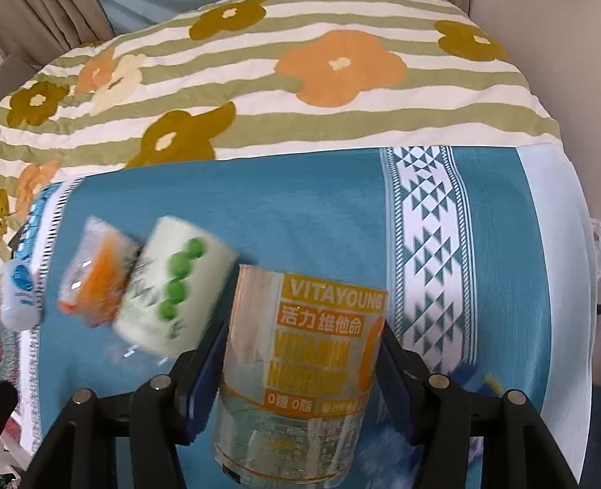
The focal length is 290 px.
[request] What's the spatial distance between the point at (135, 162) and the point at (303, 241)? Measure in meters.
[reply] approx. 0.527 m
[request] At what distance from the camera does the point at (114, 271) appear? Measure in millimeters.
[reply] approx. 194 mm
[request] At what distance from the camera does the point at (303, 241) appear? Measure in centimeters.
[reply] approx. 21.5 cm
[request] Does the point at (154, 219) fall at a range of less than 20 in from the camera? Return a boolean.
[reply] true
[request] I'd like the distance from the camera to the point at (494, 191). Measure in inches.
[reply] approx. 8.0 in
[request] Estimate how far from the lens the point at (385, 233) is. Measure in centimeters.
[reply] approx. 20.7 cm
